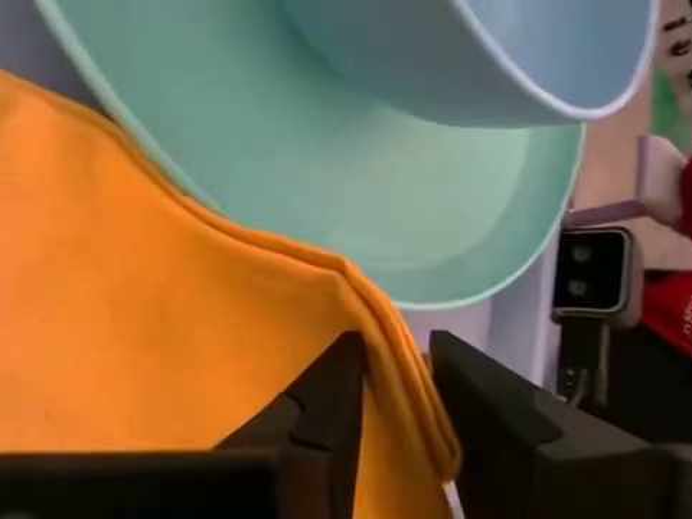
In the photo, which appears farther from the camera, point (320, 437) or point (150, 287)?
point (150, 287)

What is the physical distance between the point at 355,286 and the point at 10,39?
0.101m

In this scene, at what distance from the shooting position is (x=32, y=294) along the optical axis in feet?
0.372

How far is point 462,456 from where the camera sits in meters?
0.084

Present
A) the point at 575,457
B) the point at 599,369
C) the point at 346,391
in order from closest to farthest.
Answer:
the point at 575,457 → the point at 346,391 → the point at 599,369

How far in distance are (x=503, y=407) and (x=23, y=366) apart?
11.0 centimetres

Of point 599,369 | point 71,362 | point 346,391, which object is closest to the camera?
point 346,391

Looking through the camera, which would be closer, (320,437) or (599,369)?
(320,437)

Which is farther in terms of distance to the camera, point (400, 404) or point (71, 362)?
point (71, 362)

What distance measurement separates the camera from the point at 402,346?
0.094m

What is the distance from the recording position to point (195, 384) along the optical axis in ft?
0.437

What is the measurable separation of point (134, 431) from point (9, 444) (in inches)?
1.10

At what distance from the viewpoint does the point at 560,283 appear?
0.256 meters

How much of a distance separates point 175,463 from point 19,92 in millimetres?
116

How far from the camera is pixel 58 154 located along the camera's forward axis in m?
0.117

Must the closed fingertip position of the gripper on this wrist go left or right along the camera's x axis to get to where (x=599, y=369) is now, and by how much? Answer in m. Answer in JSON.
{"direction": "right", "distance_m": 0.124}

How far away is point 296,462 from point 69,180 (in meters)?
0.109

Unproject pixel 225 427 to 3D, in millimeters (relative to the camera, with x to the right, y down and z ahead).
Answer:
(-35, 49, 135)

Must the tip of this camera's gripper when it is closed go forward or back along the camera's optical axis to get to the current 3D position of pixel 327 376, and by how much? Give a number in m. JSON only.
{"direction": "back", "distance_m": 0.029}

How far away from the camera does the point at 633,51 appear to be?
0.144m

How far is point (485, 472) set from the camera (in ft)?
0.239

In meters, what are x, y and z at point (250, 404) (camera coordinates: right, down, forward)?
(-0.028, 0.042, 0.135)

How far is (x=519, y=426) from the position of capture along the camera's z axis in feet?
0.207

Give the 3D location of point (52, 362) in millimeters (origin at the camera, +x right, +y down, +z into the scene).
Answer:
(-73, 26, 115)

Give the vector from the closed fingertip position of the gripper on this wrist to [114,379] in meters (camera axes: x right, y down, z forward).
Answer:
(-0.072, 0.012, 0.014)

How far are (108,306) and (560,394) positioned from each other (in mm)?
229

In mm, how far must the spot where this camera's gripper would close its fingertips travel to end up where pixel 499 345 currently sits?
130
